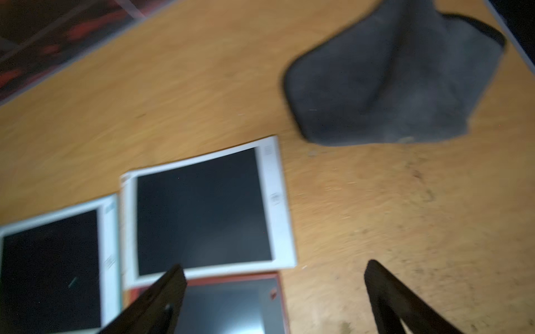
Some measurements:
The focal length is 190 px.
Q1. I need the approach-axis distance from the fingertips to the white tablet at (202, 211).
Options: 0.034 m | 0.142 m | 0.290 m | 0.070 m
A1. 0.142 m

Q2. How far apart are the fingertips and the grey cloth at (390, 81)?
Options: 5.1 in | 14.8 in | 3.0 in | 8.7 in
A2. 8.7 in

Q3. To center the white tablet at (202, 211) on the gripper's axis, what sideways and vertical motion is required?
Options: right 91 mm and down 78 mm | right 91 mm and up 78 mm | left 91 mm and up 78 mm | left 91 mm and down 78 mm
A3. left 91 mm and down 78 mm

